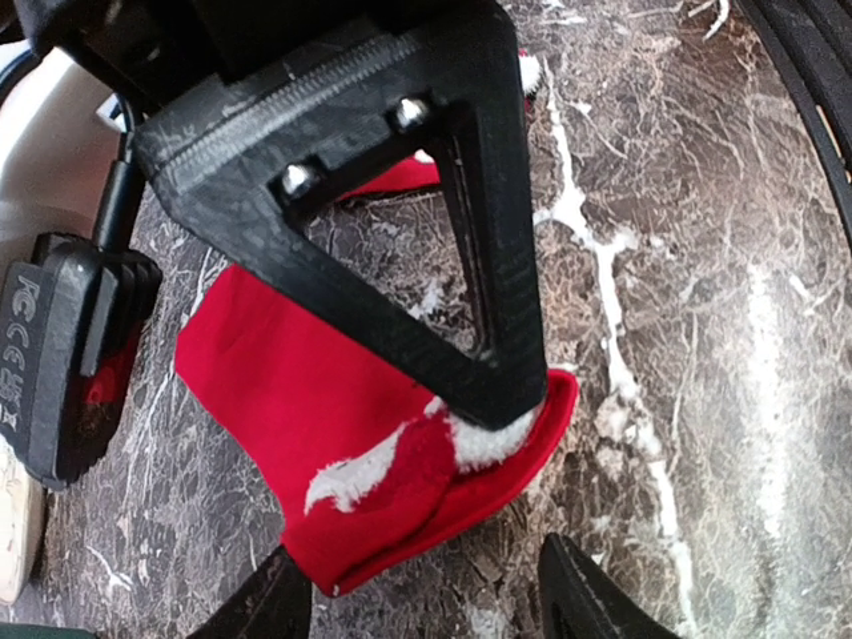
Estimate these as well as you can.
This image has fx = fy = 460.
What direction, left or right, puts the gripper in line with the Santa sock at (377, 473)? left
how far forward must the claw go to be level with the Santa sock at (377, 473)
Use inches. about 0.8 in
